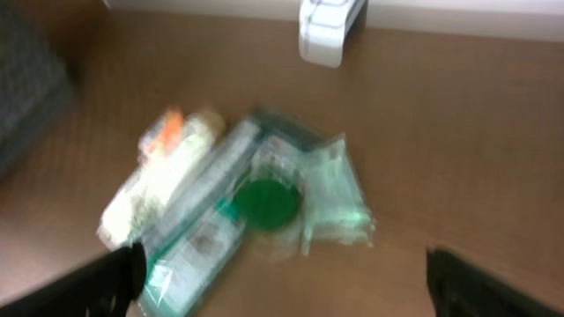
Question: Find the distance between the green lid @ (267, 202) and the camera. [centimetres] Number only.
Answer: 27.7

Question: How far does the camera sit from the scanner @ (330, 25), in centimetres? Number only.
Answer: 47.5

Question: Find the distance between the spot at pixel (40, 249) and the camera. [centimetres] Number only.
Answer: 40.7

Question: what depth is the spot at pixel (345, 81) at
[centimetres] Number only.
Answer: 46.0

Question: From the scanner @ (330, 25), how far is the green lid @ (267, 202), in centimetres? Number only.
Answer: 34.3

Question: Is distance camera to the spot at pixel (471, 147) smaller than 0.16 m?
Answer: no

